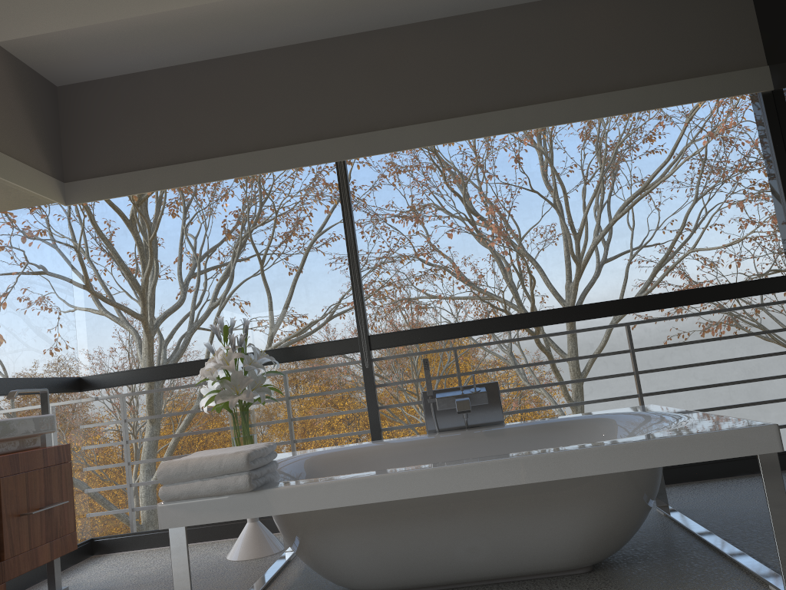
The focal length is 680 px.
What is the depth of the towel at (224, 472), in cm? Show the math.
Opposite edges: (157, 480), (277, 464)
True size: about 41.5 cm
Size in pixels = sqrt((277 - 157)^2 + (480 - 464)^2) = 121 px
Depth = focal length * true size / size in pixels = 680 * 41.5 / 121 = 233.2 cm
